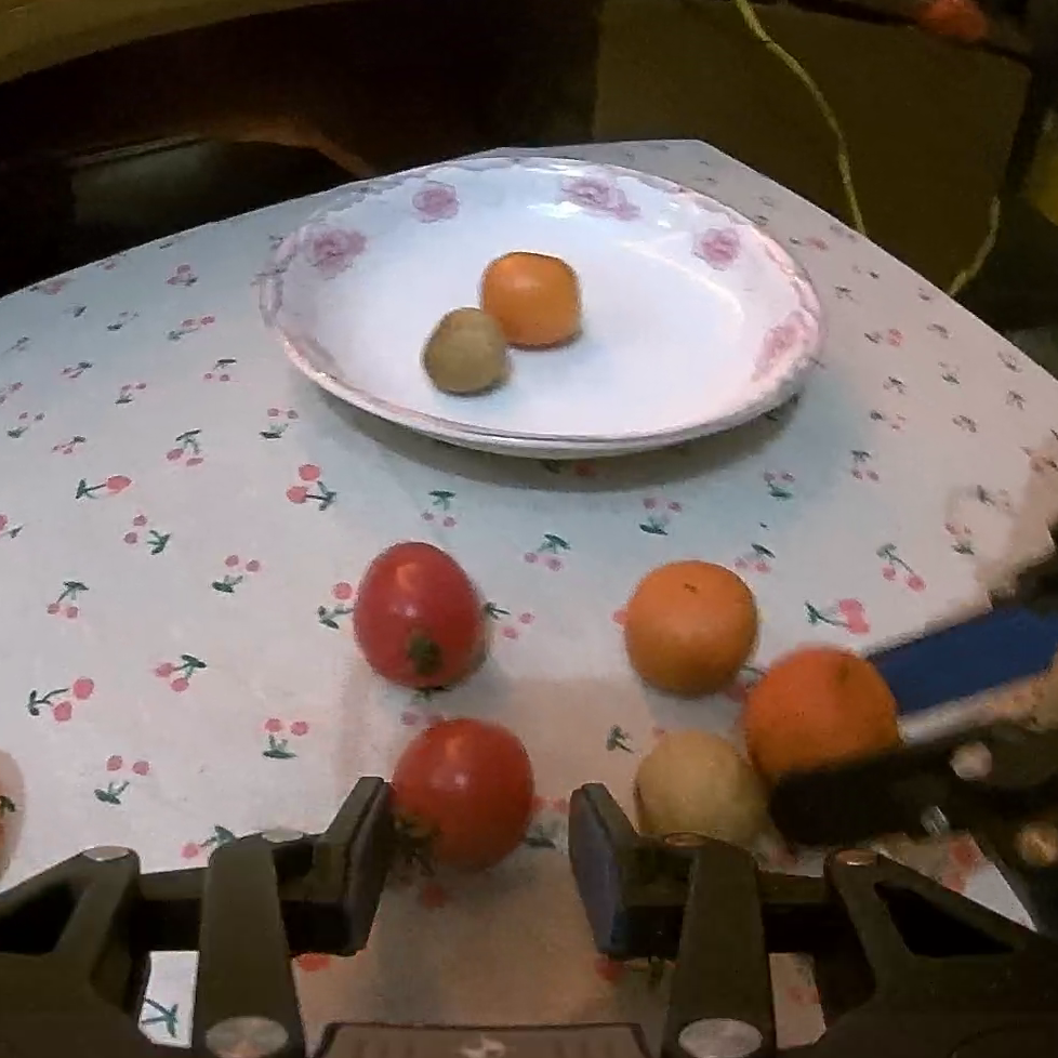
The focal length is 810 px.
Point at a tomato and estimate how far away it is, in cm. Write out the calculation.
Location: (419, 612)
Opposite edges: (420, 542), (420, 690)
Apparent size = 690 - 542 = 148 px
Physical size ≈ 2.9 cm
Depth = focal length × physical size / apparent size = 810 × 2.9 / 148 = 15.9 cm
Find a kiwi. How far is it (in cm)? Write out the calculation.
Location: (465, 351)
Opposite edges: (445, 314), (484, 393)
Apparent size = √((484 - 445)² + (393 - 314)²) = 88 px
Physical size ≈ 2.4 cm
Depth = focal length × physical size / apparent size = 810 × 2.4 / 88 = 22.1 cm
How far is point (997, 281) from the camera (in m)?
0.640
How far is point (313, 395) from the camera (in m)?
0.224
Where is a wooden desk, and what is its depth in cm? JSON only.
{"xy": [259, 2], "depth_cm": 23.1}
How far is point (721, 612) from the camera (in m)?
0.154
